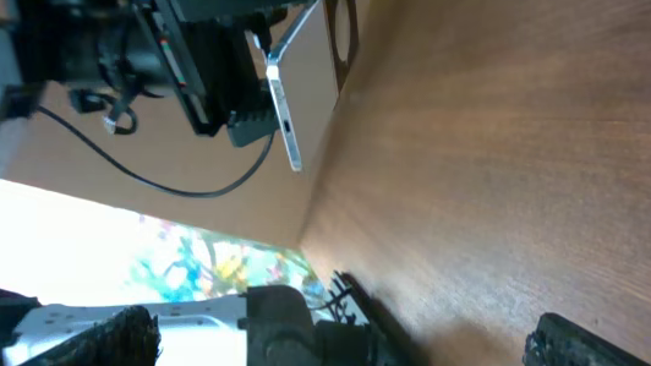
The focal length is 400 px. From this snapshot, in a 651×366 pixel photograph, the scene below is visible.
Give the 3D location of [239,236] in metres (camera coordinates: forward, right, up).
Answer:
(0.984, -0.209, -0.132)

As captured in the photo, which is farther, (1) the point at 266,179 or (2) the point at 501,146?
(1) the point at 266,179

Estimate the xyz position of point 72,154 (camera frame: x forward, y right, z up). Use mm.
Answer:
(883, -544, 61)

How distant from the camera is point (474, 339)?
33.1 cm

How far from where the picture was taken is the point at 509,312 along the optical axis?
11.88 inches

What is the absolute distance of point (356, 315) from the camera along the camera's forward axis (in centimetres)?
49.7

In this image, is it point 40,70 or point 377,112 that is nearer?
point 40,70

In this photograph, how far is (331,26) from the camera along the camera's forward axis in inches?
9.87

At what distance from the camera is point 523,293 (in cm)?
29.5

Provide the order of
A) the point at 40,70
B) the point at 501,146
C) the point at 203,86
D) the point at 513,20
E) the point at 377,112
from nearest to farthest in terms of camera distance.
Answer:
the point at 203,86 → the point at 40,70 → the point at 501,146 → the point at 513,20 → the point at 377,112

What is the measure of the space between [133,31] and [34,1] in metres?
0.08

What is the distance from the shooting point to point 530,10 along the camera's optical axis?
370 mm

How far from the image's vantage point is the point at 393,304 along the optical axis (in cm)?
47.7

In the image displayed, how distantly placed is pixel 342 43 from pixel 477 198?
0.662 ft

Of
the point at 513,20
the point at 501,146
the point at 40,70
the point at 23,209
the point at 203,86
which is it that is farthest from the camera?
the point at 23,209

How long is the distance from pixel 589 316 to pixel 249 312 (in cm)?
29.0

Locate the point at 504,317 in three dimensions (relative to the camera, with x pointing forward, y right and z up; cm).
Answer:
(30.6, 14.2, -10.7)

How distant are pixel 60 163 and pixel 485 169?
883mm

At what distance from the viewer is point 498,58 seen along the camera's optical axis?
399 millimetres

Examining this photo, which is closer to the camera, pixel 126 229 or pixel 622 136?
pixel 622 136

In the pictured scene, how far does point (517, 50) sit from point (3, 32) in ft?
1.34

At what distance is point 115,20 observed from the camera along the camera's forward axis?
0.28 m

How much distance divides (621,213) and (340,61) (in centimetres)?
20.6
